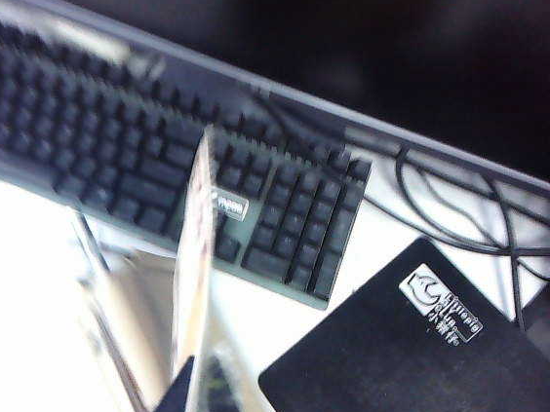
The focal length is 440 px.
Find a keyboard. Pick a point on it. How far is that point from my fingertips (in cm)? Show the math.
Where the fingertips would meet: at (202, 361), depth ≈ 9.6 cm
Keyboard: at (50, 118), depth ≈ 38.5 cm
Ahead = object depth - fingertip depth = 38.5 - 9.6 = 28.9 cm
Right of the fingertips ≈ -15.8 cm
Down from the fingertips ≈ -9.9 cm
Distance = sqrt(ahead^2 + right^2 + down^2) = sqrt(28.9^2 + (-15.8)^2 + (-9.9)^2) = 34.4 cm
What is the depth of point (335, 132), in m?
0.428
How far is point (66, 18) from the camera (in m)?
0.309
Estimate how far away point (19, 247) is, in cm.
38.2
